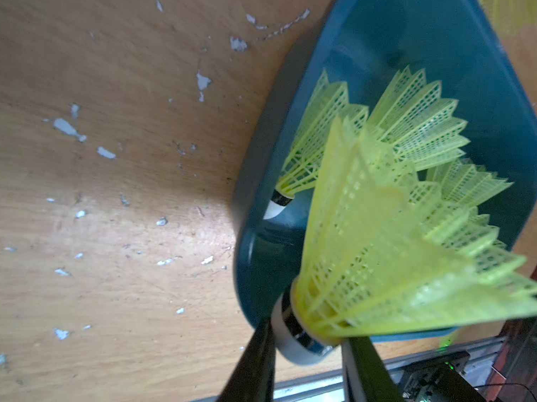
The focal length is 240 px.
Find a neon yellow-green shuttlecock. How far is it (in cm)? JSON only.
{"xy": [412, 121], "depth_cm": 15.0}
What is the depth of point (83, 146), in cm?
10.8
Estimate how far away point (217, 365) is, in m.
0.184
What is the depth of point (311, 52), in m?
0.078
